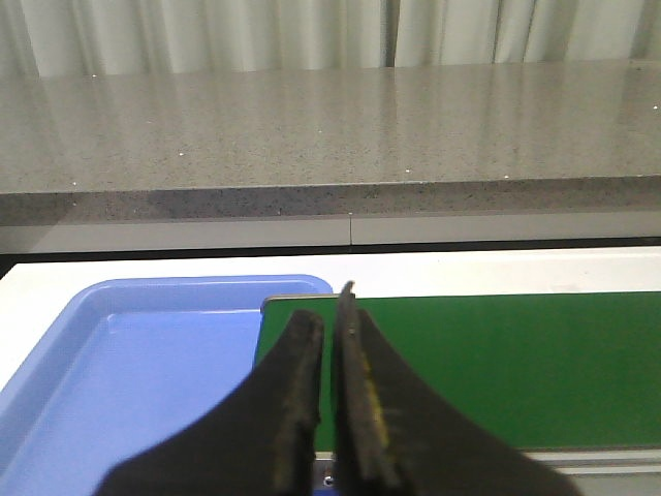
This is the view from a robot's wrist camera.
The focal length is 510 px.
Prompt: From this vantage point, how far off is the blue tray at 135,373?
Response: 455 mm

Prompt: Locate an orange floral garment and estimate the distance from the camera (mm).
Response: Orange floral garment not found

